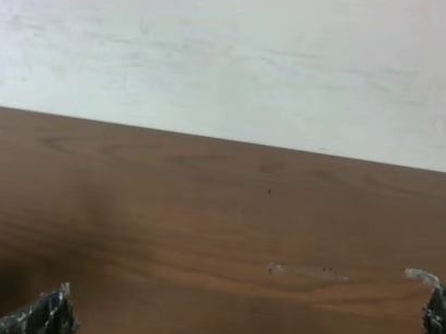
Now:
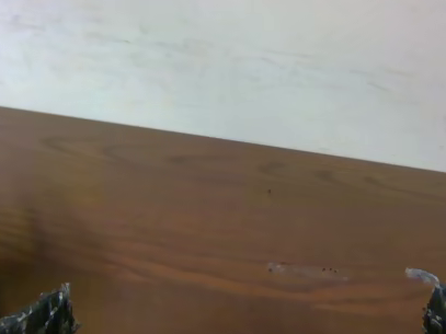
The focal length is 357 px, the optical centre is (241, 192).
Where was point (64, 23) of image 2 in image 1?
[64, 23]
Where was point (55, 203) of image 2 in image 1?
[55, 203]
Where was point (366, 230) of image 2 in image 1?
[366, 230]
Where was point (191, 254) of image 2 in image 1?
[191, 254]
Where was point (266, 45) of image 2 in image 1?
[266, 45]
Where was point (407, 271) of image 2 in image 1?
[406, 271]
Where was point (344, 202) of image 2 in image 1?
[344, 202]
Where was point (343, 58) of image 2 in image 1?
[343, 58]
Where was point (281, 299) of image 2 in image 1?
[281, 299]
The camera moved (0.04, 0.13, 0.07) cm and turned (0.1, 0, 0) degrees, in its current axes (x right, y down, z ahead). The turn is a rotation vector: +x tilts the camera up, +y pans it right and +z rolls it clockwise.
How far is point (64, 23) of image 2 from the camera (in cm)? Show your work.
Match in image 1: (64, 23)
Lens distortion: small
Corrected for the turn = (64, 23) rotated by (-0.1, 0, 0) degrees = (64, 24)
Disparity in y = 24 - 23 = 1 px, too small to triangulate
Estimated depth ~ 54.2 cm
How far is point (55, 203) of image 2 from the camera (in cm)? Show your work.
Match in image 1: (55, 203)
Lens distortion: small
Corrected for the turn = (55, 203) rotated by (-0.1, 0, 0) degrees = (55, 204)
Disparity in y = 204 - 203 = 1 px, too small to triangulate
Estimated depth ~ 40.0 cm
